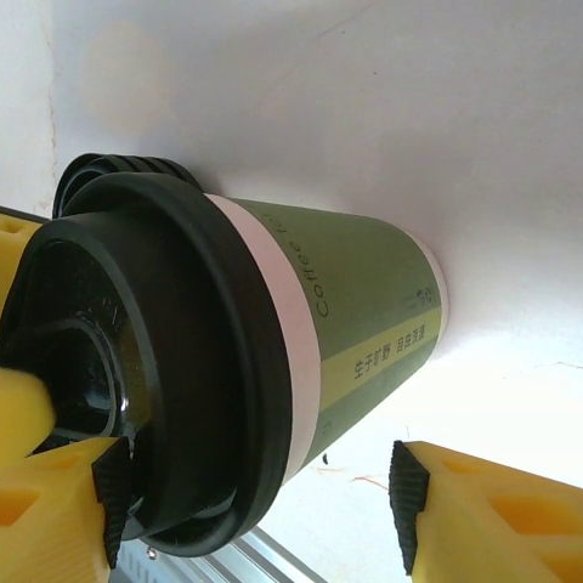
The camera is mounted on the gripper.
- how far the coffee at [270, 328] from gripper fingers
No need to be exact.
- 28 millimetres
